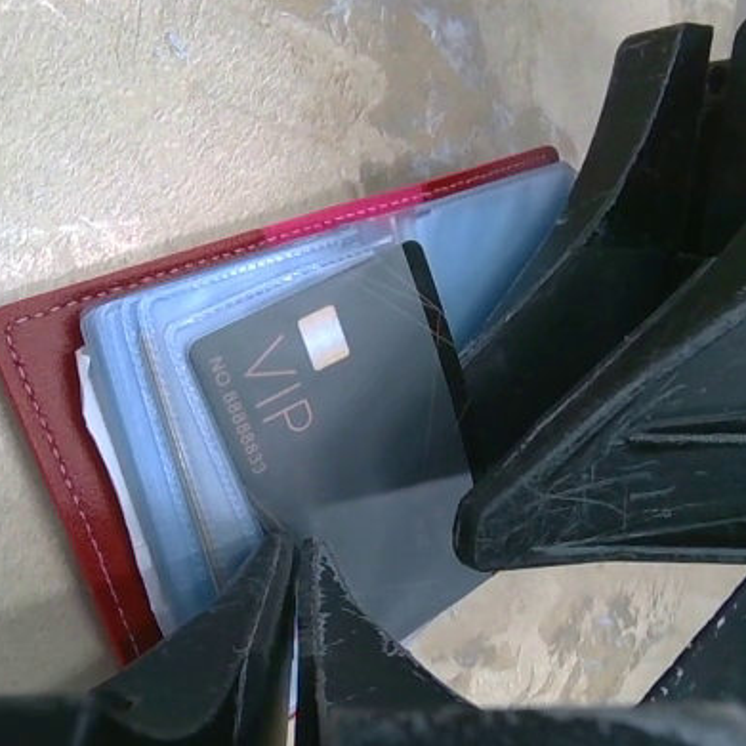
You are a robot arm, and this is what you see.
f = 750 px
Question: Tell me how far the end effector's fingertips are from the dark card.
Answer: 3.4 cm

